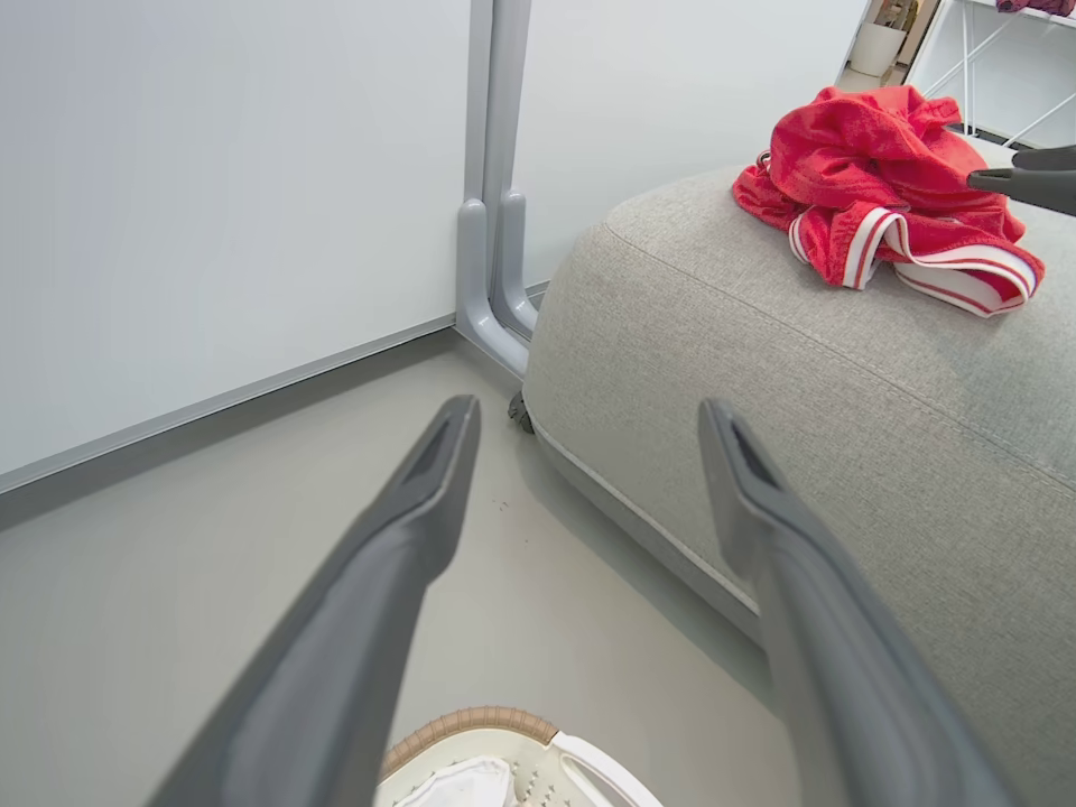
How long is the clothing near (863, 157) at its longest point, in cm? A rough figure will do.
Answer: Around 20 centimetres.
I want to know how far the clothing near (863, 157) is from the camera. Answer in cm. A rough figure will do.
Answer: Around 37 centimetres.
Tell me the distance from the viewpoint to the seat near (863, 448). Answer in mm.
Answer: Around 347 millimetres.
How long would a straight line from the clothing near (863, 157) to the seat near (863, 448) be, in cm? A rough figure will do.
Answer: Around 20 centimetres.
